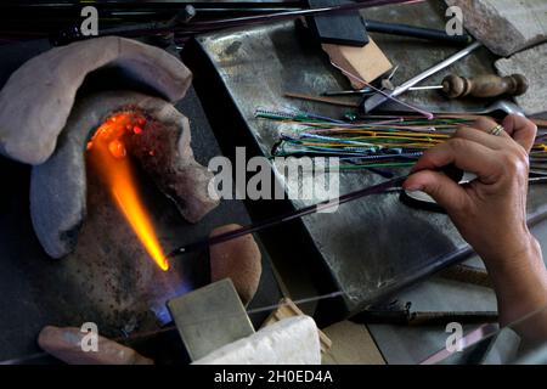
* **pixel (41,277) observed depth:** 33.7 in
* **the wooden tool handle at pixel (484,85) z-depth:** 44.5 in
* **real distance the small metal rod at pixel (288,216) to the wooden tool handle at pixel (484,85):** 13.3 in
* **3D distance between pixel (398,261) and pixel (201,253):** 8.3 in
* **pixel (291,4) to pixel (41,277) dist:** 16.8 in
* **depth reading for pixel (291,4):** 42.6 in
